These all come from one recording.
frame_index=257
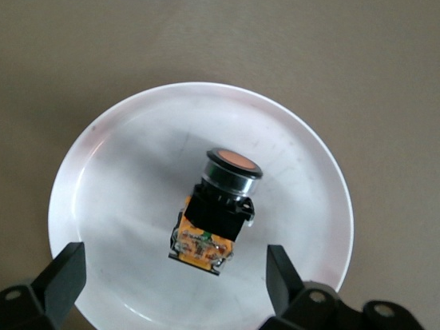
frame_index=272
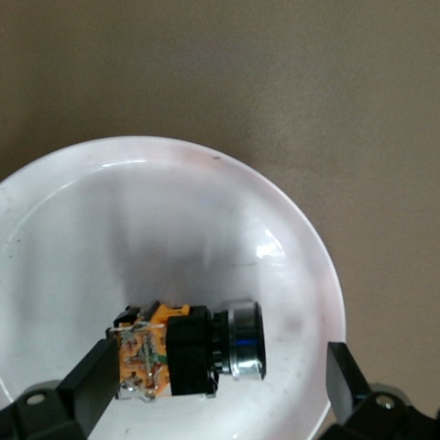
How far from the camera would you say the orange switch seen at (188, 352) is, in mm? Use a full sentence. From the lens, the orange switch seen at (188, 352) is about 153 mm away.
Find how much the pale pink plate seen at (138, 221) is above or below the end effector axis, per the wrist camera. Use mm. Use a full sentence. In the eye-in-hand camera, the up/down gap between the gripper's aim and the pale pink plate seen at (138, 221) is 59 mm up.
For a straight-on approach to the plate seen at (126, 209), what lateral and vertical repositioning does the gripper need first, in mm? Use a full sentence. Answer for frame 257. Pointing the fingers straight at the plate seen at (126, 209) calls for a shift of 37 mm left and 9 mm up.
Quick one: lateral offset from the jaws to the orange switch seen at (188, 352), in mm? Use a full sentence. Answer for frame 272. Taken left-right from the claw, the orange switch seen at (188, 352) is located 16 mm left.
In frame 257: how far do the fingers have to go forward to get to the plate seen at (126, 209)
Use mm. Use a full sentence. Depth-wise, along the approach, the plate seen at (126, 209) lies in front of the fingers by 41 mm.
